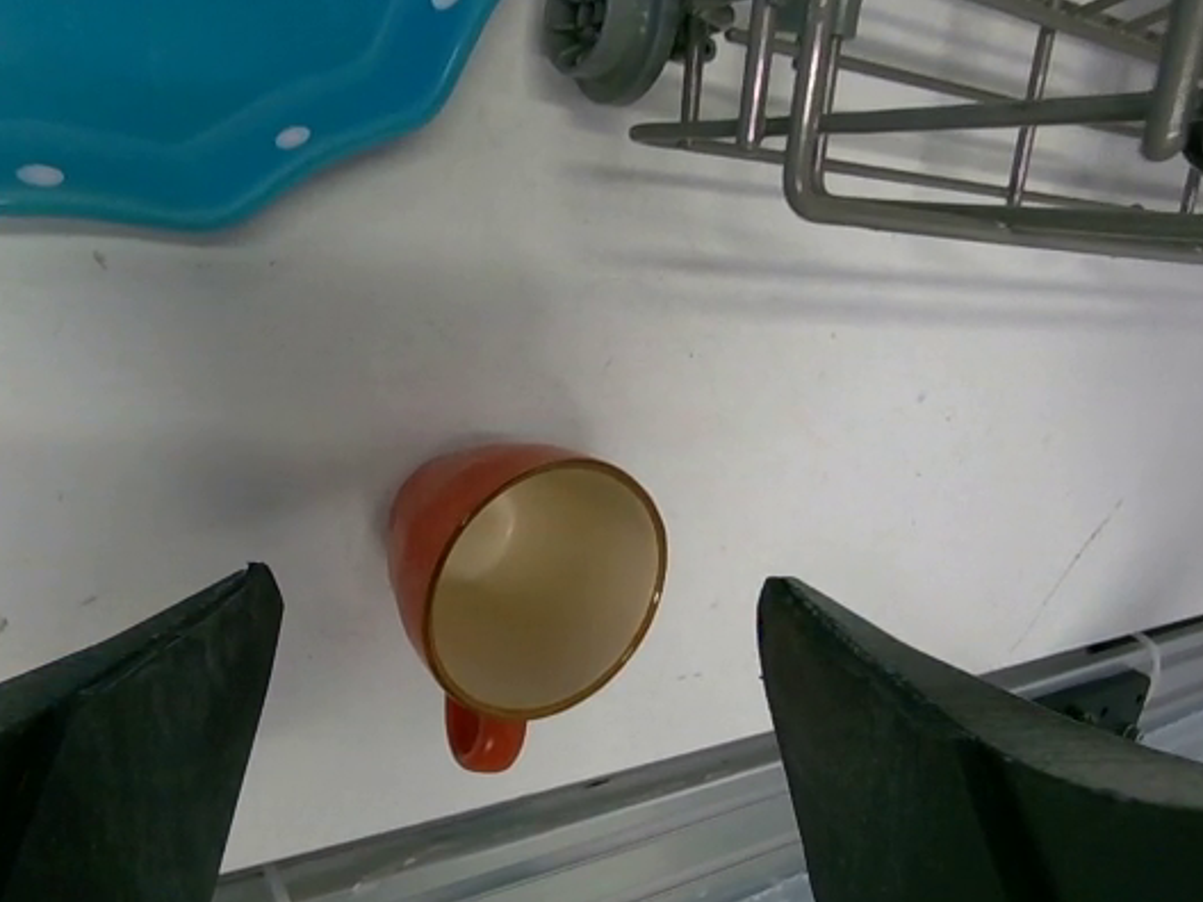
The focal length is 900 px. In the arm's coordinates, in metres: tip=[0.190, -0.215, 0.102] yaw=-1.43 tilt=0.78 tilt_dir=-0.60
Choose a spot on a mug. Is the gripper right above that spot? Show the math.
Mug: pixel (525, 552)
Spot straight below the gripper: (321, 449)
Gap right in the image ≈ 0.052 m
Gap up in the image ≈ -0.035 m
Image right, in the arm's axes = (cos(yaw), sin(yaw)) = (cos(-1.43), sin(-1.43)) = (0.140, -0.990)
Image up, in the arm's axes = (-sin(yaw), cos(yaw)) = (0.990, 0.140)
Move = gap right × image right + gap up × image up = 0.052 × (0.140, -0.990) + (-0.035) × (0.990, 0.140) = (-0.027, -0.056) m
New position = tip + move = (0.190, -0.215) + (-0.027, -0.056) = (0.163, -0.271) m
Distance to move = √((-0.027)² + (-0.056)²) = 0.062 m
Lined up (within 0.02 m)? 0.062 ≥ 0.02, so no
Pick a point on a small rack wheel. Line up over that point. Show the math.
Small rack wheel: pixel (611, 10)
Spot straight below the gripper: (321, 449)
Gap right in the image ≈ 0.059 m
Gap up in the image ≈ 0.100 m
Image right, in the arm's axes = (cos(yaw), sin(yaw)) = (cos(-1.43), sin(-1.43)) = (0.140, -0.990)
Image up, in the arm's axes = (-sin(yaw), cos(yaw)) = (0.990, 0.140)
Move = gap right × image right + gap up × image up = 0.059 × (0.140, -0.990) + 0.100 × (0.990, 0.140) = (0.107, -0.044) m
New position = tip + move = (0.190, -0.215) + (0.107, -0.044) = (0.297, -0.259) m
Distance to move = √(0.107² + (-0.044)²) = 0.116 m
Lined up to begin with (within 0.02 m)? 0.116 ≥ 0.02, so no
